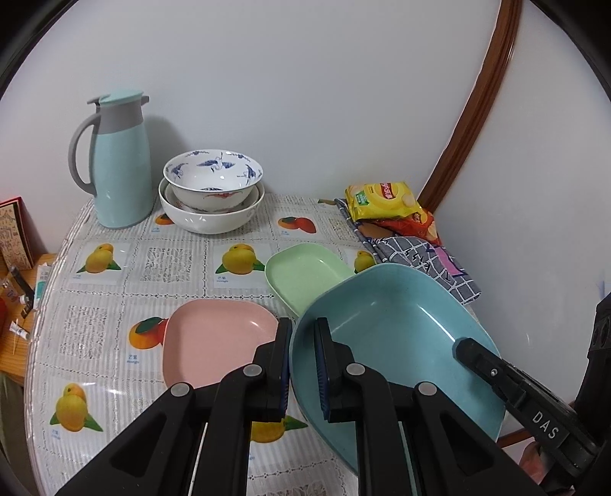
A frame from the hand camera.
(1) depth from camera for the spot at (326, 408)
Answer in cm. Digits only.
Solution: 6.9
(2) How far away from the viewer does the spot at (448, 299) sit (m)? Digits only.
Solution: 0.153
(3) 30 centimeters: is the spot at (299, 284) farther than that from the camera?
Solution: Yes.
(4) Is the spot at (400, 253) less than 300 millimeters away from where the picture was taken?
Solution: No.
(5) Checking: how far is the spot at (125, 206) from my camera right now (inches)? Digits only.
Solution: 12.4
